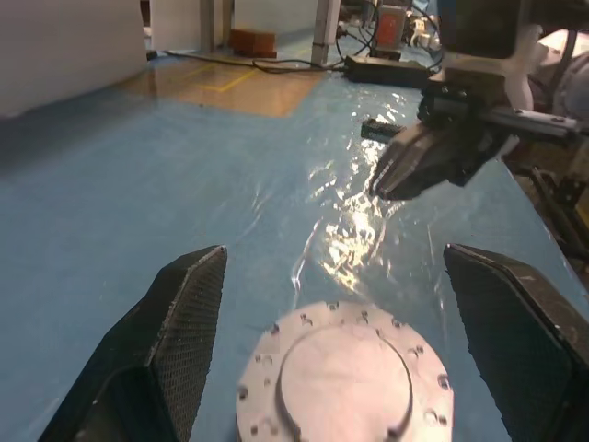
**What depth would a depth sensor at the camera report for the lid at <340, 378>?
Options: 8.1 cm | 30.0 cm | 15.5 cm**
15.5 cm

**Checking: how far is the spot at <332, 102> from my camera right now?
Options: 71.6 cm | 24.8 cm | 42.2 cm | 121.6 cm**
71.6 cm

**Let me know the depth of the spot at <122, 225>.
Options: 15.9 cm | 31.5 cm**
31.5 cm

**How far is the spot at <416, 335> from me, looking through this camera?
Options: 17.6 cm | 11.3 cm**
17.6 cm

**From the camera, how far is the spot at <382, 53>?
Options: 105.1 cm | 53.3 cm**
105.1 cm

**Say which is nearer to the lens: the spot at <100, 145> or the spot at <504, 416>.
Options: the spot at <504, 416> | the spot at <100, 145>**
the spot at <504, 416>

